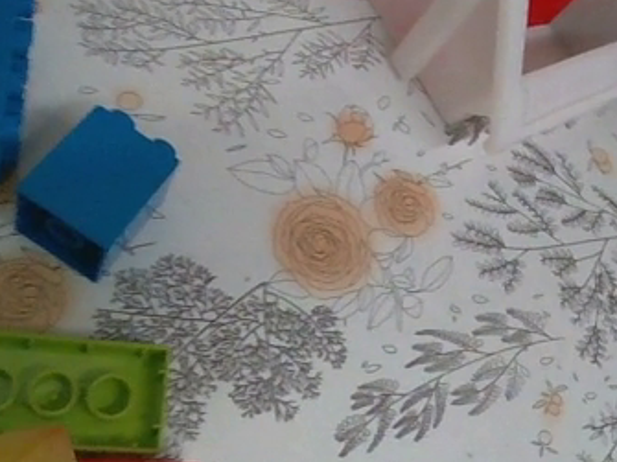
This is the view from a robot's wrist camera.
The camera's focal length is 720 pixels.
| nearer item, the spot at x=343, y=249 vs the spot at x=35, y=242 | spot at x=35, y=242 |
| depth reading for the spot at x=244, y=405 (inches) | 9.4 |
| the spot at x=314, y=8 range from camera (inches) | 12.5 |
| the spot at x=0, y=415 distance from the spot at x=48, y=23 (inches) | 5.6 |
